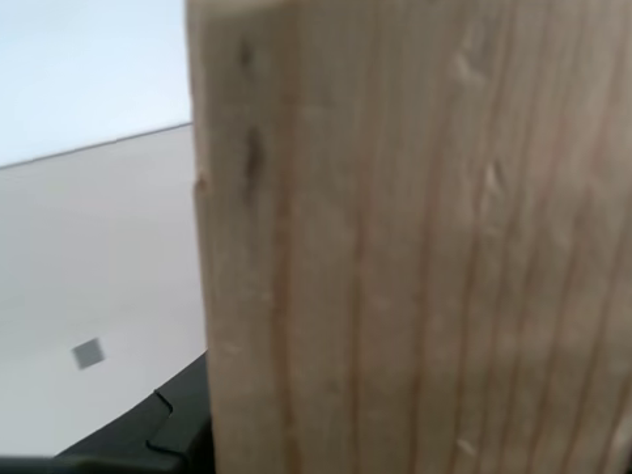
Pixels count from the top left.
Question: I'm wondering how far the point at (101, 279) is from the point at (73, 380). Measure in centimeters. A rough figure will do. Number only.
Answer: 11

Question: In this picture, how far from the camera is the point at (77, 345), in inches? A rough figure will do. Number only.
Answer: 19

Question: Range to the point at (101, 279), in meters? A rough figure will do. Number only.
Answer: 0.53

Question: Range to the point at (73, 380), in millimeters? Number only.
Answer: 469

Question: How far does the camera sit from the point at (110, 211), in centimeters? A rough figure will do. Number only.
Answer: 52

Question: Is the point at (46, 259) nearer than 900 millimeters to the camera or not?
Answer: Yes

